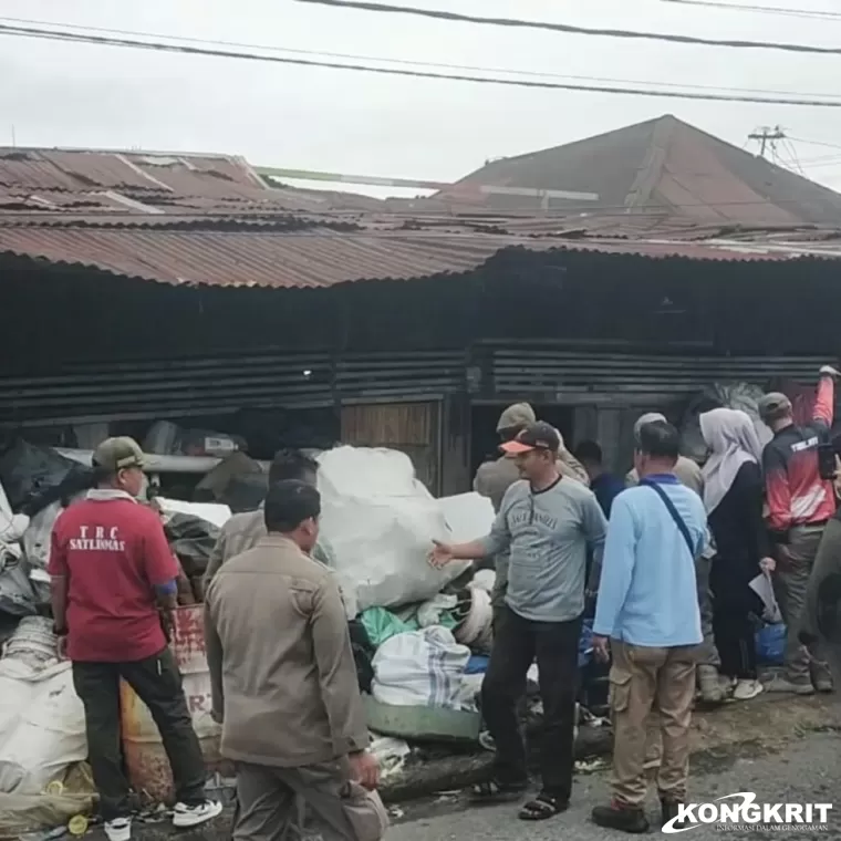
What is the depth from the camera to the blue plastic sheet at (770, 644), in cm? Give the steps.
Opposite edges: (770, 623), (770, 667)
Actual span parallel to the image plane ≈ 30.4 cm
Apparent span = 667 - 623 = 44 px
Focal length ≈ 1130 px
Depth = focal length × actual span / apparent span = 1130 × 30.4 / 44 = 780.7 cm
